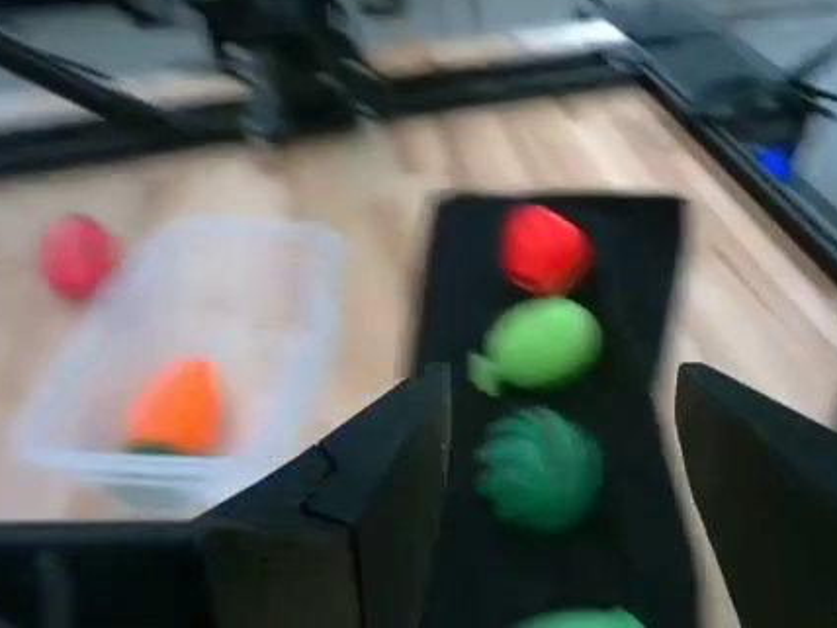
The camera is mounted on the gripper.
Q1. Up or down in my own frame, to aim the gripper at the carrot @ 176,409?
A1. down

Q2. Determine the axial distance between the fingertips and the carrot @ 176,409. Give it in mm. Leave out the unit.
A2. 208

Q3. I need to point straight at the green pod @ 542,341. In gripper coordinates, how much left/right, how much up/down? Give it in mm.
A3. 6 right, then 115 down

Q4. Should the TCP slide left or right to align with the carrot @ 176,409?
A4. left

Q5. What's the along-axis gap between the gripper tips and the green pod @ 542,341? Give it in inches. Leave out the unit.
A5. 10.1

